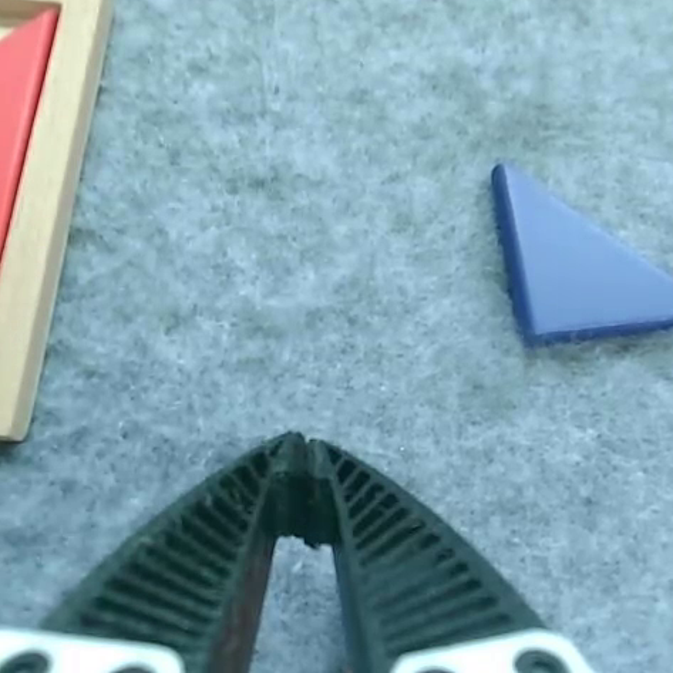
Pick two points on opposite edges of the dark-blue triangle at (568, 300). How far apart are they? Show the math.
True size ~ 3.3 cm
Endpoints: (537, 346), (611, 237)
Size in the image = sqrt((611 - 537)**2 + (346 - 237)**2) = 132 px
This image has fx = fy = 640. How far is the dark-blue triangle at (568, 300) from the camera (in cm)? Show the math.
Distance from the camera = focal length * true size / size in the image = 640 * 3.3 / 132 = 16.0 cm
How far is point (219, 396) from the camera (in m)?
0.149
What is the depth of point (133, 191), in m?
0.161
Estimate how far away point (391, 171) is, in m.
0.168
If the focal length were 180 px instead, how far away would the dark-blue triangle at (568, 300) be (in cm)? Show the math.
Distance from the camera = focal length * true size / size in the image = 180 * 3.3 / 132 = 4.5 cm
